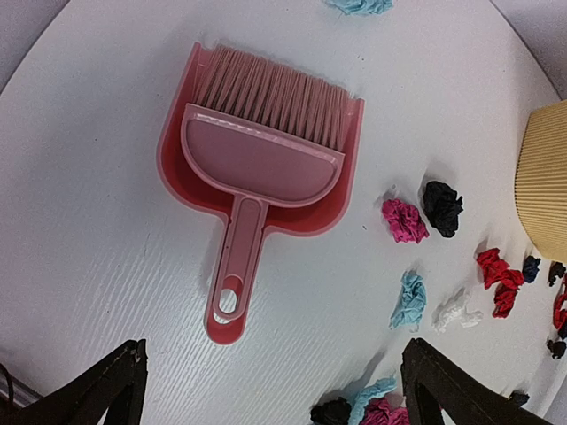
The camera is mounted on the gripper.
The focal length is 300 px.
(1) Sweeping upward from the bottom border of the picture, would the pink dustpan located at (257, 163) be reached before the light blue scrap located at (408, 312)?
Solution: No
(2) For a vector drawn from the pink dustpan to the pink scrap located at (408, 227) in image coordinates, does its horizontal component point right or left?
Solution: Right
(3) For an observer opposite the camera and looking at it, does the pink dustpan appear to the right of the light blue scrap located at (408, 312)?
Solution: Yes
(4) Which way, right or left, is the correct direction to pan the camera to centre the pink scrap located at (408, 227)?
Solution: Right
